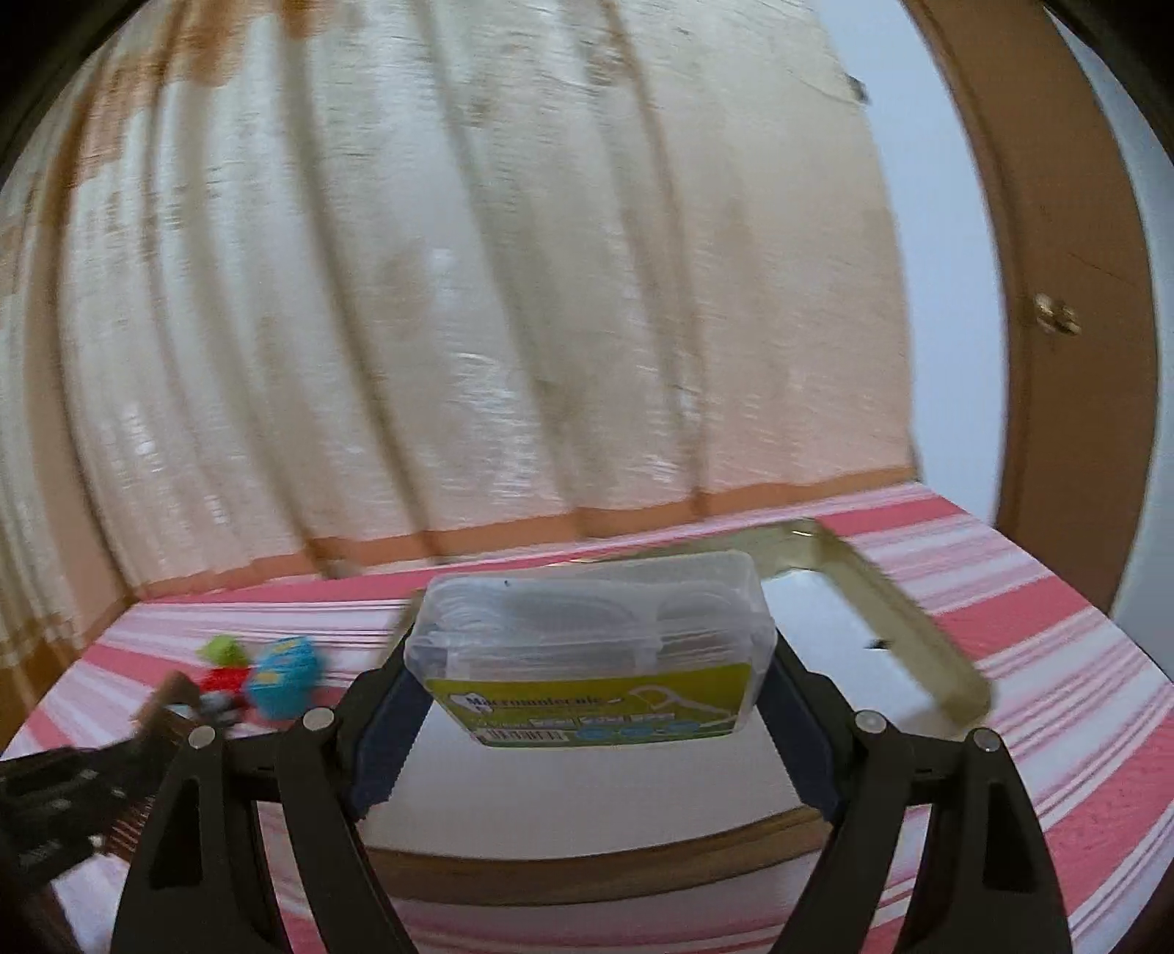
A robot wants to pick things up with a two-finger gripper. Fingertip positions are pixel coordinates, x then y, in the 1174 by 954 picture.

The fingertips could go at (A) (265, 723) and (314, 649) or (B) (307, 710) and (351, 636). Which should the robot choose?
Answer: A

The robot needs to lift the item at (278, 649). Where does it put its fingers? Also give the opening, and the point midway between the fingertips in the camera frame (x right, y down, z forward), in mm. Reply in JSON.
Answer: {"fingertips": [[284, 720], [326, 649]], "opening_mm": 81, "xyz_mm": [-213, 131, 268]}

